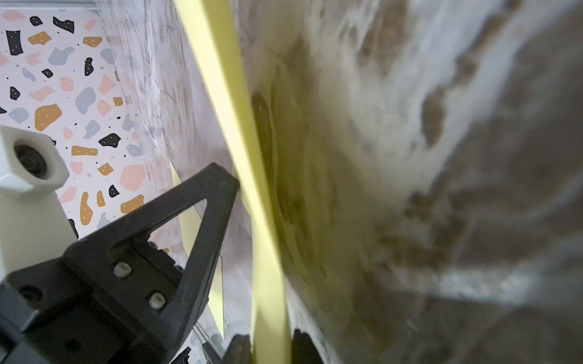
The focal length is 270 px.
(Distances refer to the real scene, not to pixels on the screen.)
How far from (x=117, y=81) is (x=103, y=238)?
2.177 feet

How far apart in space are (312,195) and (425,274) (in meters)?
0.04

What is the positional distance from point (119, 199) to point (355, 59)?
67.4 centimetres

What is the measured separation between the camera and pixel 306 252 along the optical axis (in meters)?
0.10

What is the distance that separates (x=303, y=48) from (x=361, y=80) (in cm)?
2.2

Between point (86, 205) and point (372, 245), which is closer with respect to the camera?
point (372, 245)

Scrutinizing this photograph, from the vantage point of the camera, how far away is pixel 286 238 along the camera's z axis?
4.48 inches

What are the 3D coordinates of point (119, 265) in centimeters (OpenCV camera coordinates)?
(-8.0, 3.6, 12.0)

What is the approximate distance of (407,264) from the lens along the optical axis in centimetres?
6.6

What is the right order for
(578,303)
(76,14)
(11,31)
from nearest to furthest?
(578,303)
(11,31)
(76,14)

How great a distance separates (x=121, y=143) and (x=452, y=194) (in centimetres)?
71.5

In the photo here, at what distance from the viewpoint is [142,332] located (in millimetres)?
114

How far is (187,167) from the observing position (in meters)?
0.24

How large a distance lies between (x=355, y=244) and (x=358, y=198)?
0.01 metres

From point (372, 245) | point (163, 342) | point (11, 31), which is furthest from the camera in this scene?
point (11, 31)

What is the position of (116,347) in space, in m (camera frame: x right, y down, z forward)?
(-0.075, 0.066, 0.109)

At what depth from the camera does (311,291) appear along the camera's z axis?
107 mm

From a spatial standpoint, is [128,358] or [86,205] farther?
[86,205]

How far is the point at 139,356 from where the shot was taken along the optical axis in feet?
0.38

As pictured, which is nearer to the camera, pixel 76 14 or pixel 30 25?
pixel 30 25

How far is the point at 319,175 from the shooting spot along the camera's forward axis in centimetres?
8.5

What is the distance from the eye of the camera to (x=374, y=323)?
81 millimetres

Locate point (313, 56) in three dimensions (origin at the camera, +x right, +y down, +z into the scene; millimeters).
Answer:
(6, -31, 75)
